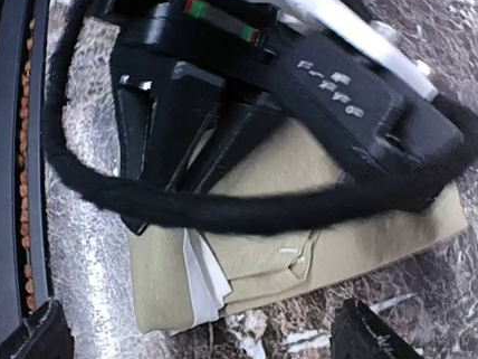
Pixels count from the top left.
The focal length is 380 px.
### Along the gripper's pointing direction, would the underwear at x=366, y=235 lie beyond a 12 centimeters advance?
No

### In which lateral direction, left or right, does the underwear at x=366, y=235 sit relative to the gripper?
Compared with the jaws, the underwear at x=366, y=235 is off to the right.

